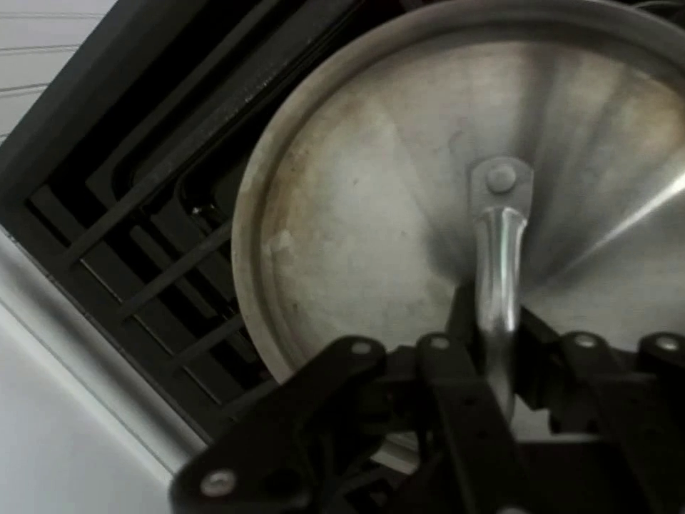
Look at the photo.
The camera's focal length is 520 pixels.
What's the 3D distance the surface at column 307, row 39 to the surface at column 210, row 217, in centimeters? I'd say 15.0 cm.
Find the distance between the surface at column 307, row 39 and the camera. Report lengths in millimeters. 287 mm from the camera.
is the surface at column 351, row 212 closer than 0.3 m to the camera Yes.
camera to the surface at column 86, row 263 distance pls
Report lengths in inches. Roughly 15.4 in.
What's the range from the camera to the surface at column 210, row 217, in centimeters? Depth: 38.2 cm.
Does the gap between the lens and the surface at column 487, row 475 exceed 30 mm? Yes.
